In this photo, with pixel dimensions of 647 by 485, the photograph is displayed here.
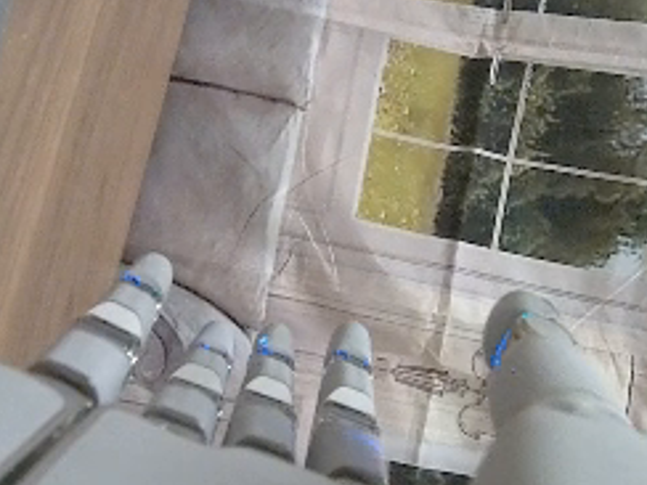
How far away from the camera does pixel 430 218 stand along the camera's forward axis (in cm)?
53.1

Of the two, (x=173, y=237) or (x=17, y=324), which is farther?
(x=173, y=237)

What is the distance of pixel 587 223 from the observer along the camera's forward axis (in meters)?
0.531

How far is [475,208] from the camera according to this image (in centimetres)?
53.3

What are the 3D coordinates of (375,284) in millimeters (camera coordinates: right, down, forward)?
(45, 37, 523)

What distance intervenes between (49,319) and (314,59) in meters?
0.311

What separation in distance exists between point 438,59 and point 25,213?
1.245 ft

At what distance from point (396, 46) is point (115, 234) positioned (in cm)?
28.9

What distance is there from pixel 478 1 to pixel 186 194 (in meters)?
0.303

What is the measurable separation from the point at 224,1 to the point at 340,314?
27.8 cm

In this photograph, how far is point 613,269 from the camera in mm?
527

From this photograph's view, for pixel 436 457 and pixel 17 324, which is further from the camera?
pixel 436 457

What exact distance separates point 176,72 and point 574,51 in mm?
347

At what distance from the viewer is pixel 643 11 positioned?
528 millimetres

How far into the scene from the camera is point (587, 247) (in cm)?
53.1

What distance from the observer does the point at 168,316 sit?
50.9 cm

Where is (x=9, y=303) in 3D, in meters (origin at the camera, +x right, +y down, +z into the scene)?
(-0.170, 0.031, 0.310)

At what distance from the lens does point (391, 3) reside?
556 mm

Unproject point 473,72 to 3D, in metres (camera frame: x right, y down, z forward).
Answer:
(0.132, -0.136, 0.548)

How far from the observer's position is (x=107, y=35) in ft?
1.220
